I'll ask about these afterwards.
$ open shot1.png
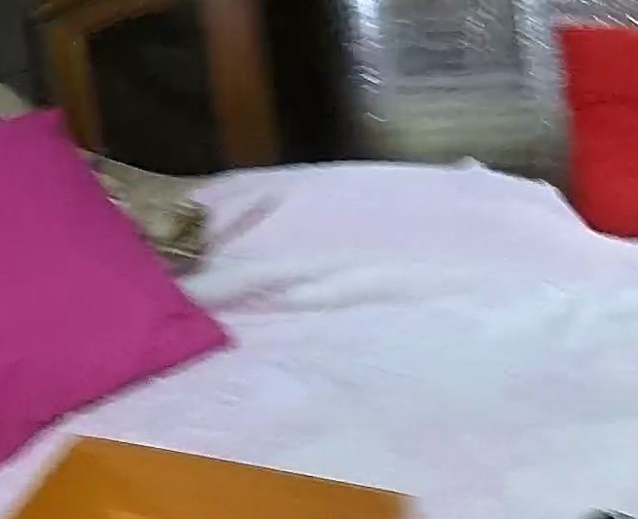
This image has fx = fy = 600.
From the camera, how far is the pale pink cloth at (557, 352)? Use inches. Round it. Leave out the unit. 17
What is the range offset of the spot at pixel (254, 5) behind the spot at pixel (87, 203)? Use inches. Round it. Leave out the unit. 13
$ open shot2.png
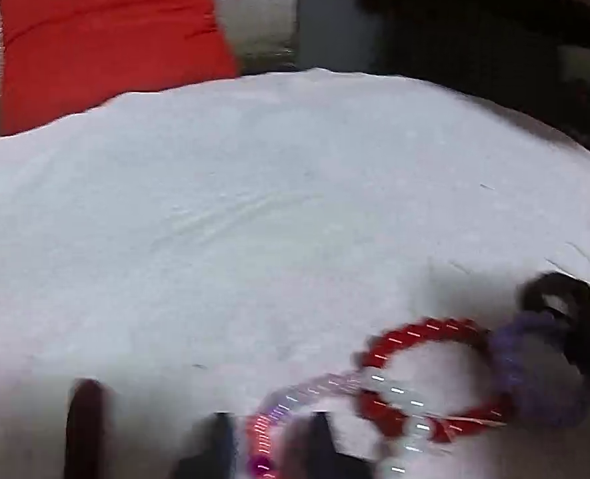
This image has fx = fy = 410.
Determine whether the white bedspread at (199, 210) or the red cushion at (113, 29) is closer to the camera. white bedspread
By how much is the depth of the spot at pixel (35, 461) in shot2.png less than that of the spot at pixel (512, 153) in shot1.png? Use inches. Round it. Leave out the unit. 36
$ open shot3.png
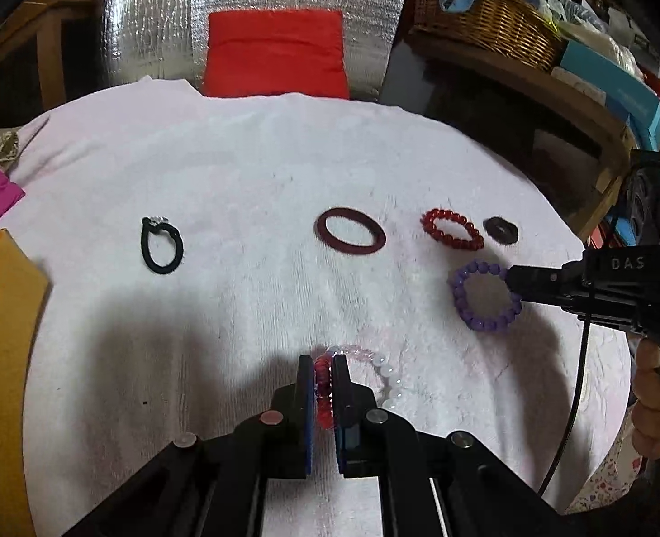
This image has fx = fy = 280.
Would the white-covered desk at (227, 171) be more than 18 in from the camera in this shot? no
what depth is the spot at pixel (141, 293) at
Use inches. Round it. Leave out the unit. 6
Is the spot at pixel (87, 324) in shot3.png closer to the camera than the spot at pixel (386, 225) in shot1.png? yes
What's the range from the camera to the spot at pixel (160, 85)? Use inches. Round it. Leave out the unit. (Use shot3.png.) 16
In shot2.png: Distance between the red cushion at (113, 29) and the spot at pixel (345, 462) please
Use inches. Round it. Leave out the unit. 28
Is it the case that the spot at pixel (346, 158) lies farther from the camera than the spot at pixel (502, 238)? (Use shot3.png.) yes
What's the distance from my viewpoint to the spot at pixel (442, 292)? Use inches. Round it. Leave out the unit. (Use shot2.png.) 7
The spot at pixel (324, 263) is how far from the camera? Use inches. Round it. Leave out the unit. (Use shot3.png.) 8
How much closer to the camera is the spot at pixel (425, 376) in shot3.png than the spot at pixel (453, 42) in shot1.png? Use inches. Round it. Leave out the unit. 33
